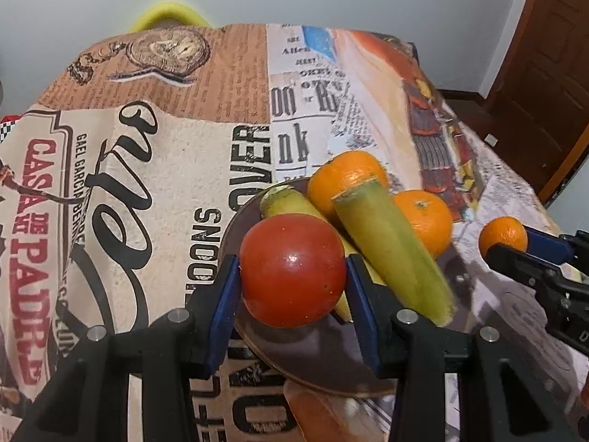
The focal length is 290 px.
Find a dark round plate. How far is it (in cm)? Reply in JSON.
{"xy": [321, 359], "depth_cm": 14.7}
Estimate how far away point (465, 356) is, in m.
0.061
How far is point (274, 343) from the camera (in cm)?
14.7
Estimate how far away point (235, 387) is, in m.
0.139
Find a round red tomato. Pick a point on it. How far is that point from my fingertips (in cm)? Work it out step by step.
Where the fingertips would meet: at (294, 262), depth ≈ 13.1 cm
Round red tomato: at (292, 269), depth ≈ 10.1 cm
Ahead = object depth − fingertip depth = 10.1 − 13.1 = -3.0 cm
Right of the fingertips ≈ -0.1 cm
Down from the fingertips ≈ -0.5 cm
Total distance = √(ahead² + right² + down²) = √((-3.0)² + (-0.1)² + (-0.5)²) = 3.0 cm
